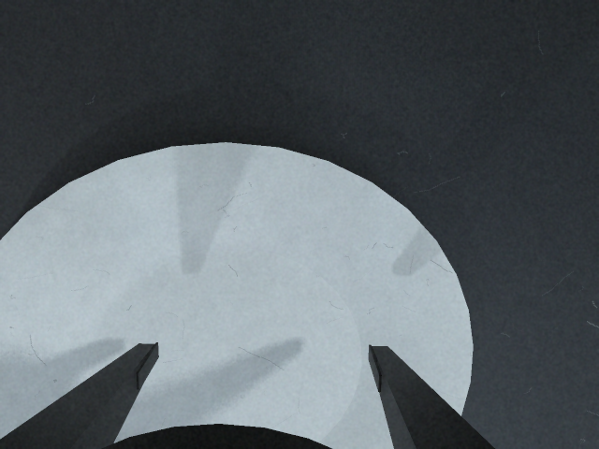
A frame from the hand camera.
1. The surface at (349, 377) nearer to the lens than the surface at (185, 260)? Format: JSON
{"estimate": false}
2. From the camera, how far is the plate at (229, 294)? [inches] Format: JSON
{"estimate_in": 7.4}
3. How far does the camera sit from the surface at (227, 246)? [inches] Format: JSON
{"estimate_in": 7.1}
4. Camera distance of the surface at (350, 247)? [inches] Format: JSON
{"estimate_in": 7.1}
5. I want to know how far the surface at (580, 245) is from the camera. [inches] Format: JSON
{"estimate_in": 8.1}
